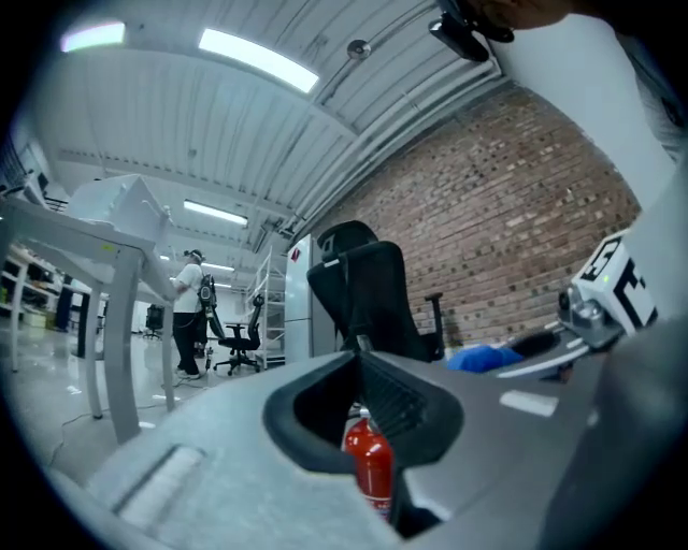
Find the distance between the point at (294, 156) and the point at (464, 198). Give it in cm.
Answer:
238.9 cm
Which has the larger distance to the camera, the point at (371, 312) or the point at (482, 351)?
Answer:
The point at (371, 312)
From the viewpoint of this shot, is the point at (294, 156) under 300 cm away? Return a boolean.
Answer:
True
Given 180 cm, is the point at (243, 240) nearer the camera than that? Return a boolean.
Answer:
False
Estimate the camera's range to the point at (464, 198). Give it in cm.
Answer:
105.1 cm
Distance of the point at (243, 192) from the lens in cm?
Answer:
263.1 cm
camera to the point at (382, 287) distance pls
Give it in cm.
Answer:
61.9 cm
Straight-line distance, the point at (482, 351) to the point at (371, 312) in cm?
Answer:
55.4 cm
